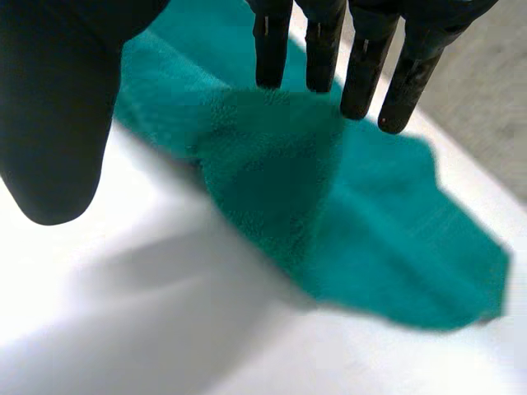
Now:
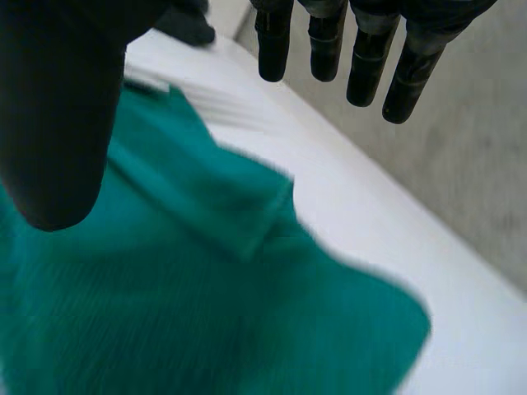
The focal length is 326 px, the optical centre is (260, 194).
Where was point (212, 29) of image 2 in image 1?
out of view
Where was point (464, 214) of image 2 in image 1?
[469, 124]
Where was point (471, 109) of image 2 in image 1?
[485, 14]
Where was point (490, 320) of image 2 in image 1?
[469, 206]
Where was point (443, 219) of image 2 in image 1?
[448, 131]
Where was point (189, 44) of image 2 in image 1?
out of view
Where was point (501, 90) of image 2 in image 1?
out of view
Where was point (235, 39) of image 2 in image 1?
out of view
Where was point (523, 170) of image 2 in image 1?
out of view
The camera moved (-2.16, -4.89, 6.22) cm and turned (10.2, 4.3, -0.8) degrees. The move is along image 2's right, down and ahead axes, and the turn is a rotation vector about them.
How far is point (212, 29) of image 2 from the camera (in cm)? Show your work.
Same point in image 1: out of view, so can't triangulate
Estimated depth ≈ 60.1 cm
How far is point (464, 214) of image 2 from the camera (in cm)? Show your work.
Same point in image 1: (469, 124)
Lens distortion: small
Corrected for the turn = (469, 124) rotated by (-10.2, -4.3, 0.8) degrees = (433, 187)
Shift in x = 433 - 464 = -31 px
Pixels from centre = 433 - 260 = 173 px
Depth = (focal length · move right - pixels from centre · move ahead) / shift = (326 · (-2.16) - 173 · 6.22) / (-31) = (-704.16 - 1076.06) / (-31) = -1780.22 / (-31) = 57.4 cm
